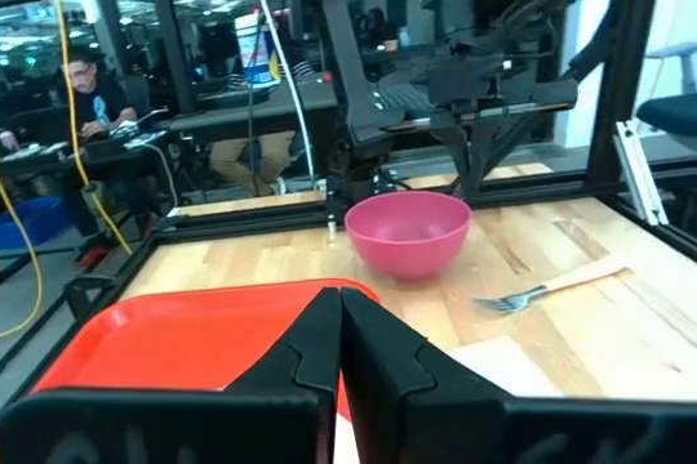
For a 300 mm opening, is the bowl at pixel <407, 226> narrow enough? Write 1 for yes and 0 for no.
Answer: 1
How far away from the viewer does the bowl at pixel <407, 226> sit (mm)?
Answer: Approx. 572 mm
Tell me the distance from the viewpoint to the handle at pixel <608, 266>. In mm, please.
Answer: Approx. 475 mm
